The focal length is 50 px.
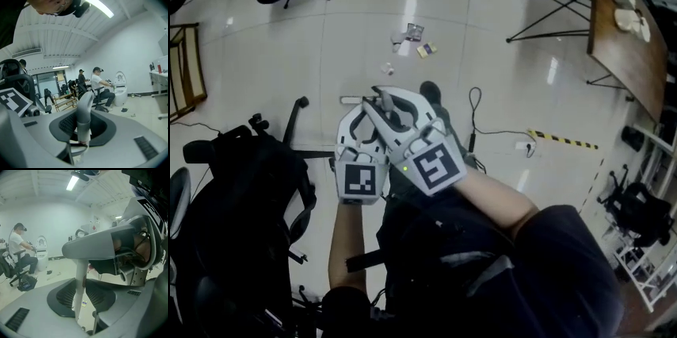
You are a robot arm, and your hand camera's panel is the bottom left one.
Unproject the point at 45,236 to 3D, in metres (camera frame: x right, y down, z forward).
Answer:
(-1.435, -0.662, 1.499)

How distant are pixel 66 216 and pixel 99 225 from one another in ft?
6.128

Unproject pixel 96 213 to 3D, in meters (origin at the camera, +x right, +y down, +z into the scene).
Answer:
(0.740, -2.236, 2.249)

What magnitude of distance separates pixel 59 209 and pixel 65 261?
2171mm

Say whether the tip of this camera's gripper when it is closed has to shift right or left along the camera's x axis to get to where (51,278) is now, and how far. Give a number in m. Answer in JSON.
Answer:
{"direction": "left", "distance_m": 0.762}

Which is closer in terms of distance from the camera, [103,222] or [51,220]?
[51,220]

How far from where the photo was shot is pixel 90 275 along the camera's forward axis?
1294 millimetres

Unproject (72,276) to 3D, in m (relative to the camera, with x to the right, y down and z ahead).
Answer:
(-0.275, 0.579, 1.189)

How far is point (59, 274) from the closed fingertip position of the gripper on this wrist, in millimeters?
1325

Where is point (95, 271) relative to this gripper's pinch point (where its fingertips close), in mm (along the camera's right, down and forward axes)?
(346, 491, 1333)

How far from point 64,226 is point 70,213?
69.0 centimetres

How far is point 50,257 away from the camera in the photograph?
1.794 metres

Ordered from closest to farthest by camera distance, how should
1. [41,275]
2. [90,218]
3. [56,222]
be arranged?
[41,275] → [56,222] → [90,218]

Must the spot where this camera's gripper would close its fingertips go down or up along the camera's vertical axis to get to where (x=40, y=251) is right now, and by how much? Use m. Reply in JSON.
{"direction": "up", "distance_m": 0.120}

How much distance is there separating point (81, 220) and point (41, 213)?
178.3cm

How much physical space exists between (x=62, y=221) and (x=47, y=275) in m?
2.001

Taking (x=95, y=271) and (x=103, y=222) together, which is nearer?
(x=95, y=271)

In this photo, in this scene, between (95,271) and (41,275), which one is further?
(95,271)

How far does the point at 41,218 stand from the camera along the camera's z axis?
3.902 ft

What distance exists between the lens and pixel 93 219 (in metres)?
2.250

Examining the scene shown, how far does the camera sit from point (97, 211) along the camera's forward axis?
88.84 inches

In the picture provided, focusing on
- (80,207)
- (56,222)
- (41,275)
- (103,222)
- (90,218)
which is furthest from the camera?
(103,222)

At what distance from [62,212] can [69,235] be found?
1018mm

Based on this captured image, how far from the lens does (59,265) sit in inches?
62.53

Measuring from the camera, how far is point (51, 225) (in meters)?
1.512

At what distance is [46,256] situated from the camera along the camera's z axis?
49.76 inches

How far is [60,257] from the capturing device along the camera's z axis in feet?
6.737
